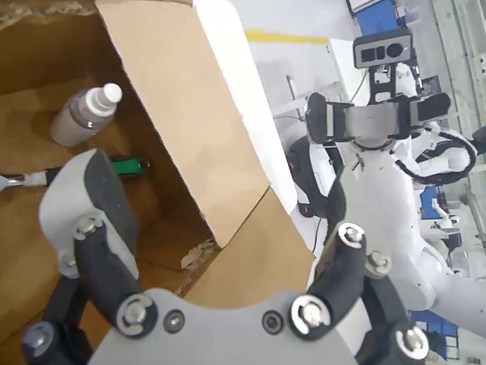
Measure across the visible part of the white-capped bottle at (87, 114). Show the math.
Physical span: about 3.8 cm
Edges: (74, 95), (98, 131)
Apparent span = sqrt((98 - 74)^2 + (131 - 95)^2) = 43 px
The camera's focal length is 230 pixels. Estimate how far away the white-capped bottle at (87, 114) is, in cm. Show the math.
Distance = focal length * physical span / apparent span = 230 * 3.8 / 43 = 20.3 cm
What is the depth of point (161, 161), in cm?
33.3
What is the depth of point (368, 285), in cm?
7.7
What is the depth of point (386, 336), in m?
0.061
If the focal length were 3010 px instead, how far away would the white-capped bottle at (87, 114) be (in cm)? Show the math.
Distance = focal length * physical span / apparent span = 3010 * 3.8 / 43 = 266.0 cm
